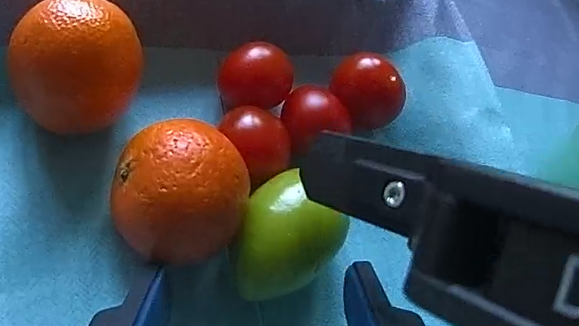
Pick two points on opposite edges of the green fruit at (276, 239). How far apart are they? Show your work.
Real size ≈ 2.8 cm
Endpoints: (246, 211), (314, 275)
Apparent size = √((314 − 246)² + (275 − 211)²) = 93 px
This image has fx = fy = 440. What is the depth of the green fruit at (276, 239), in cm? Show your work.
Depth = focal length × real size ÷ apparent size = 440 × 2.8 ÷ 93 = 13.2 cm
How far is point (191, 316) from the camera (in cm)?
13.0
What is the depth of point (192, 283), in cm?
13.5
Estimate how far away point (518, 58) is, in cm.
25.9
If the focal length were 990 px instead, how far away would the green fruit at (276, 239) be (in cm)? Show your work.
Depth = focal length × real size ÷ apparent size = 990 × 2.8 ÷ 93 = 29.8 cm
